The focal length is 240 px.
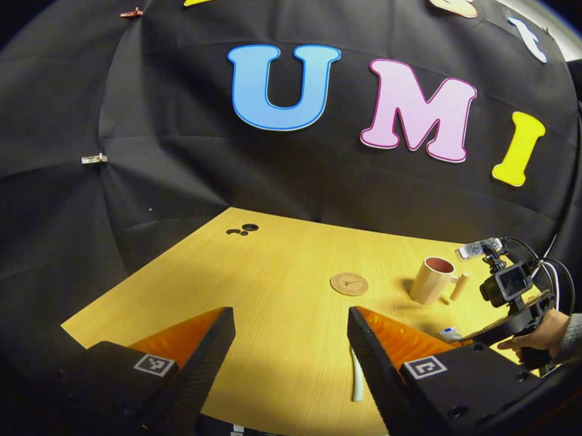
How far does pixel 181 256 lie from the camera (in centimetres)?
53.6

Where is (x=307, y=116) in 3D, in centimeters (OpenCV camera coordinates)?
(4.6, -33.2, 62.0)

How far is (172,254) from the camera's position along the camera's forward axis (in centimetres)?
53.4

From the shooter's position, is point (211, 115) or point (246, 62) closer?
point (246, 62)

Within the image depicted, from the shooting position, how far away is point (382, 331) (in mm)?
111

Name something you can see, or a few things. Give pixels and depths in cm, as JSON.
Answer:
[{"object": "toothpaste tube", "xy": [452, 334], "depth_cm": 33.1}, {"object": "toothbrush", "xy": [357, 381], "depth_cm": 26.1}, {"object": "cup", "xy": [433, 280], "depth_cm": 41.3}, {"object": "desktop", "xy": [265, 282], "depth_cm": 49.3}, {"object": "coaster", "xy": [349, 284], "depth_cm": 51.4}]

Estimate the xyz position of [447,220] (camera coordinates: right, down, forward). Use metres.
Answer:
(0.553, 0.015, 0.702)

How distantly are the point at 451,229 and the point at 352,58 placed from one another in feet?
2.40

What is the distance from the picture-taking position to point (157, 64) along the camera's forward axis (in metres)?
0.53

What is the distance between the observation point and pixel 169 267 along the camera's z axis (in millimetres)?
483

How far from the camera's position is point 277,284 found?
492mm

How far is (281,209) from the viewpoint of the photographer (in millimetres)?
822

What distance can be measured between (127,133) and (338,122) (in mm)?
680

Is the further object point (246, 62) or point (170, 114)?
point (170, 114)

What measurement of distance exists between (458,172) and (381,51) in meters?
0.49

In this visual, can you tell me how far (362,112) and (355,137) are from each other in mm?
88

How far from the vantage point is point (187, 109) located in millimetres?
644

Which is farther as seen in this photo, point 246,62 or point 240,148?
point 240,148
